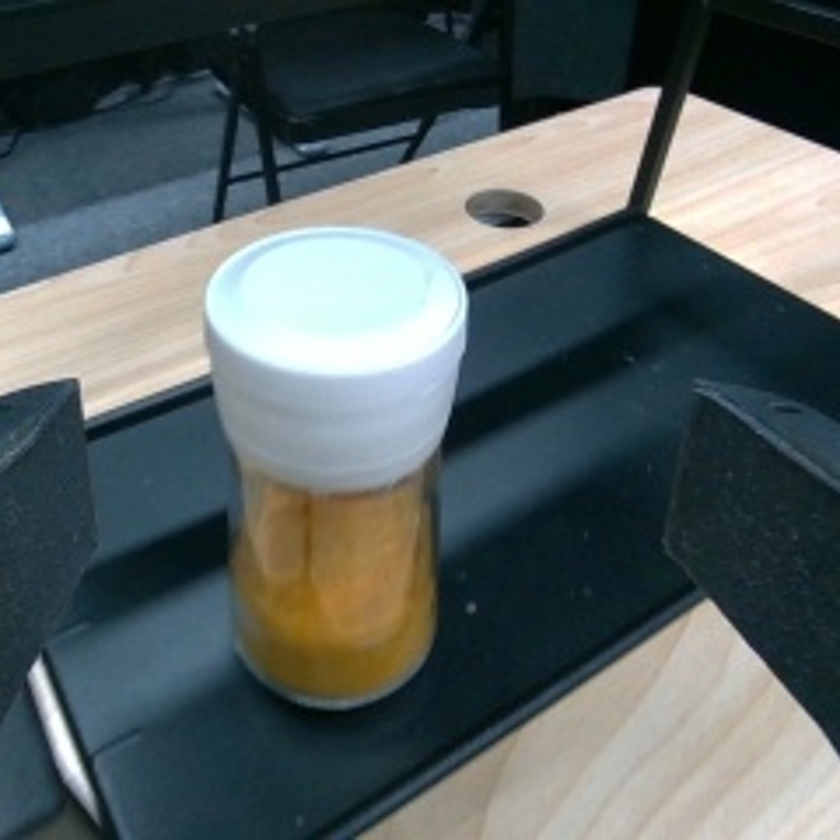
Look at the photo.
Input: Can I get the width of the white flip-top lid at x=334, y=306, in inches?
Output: The white flip-top lid at x=334, y=306: about 2.0 in.
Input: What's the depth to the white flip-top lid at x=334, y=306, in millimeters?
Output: The camera is 157 mm from the white flip-top lid at x=334, y=306.
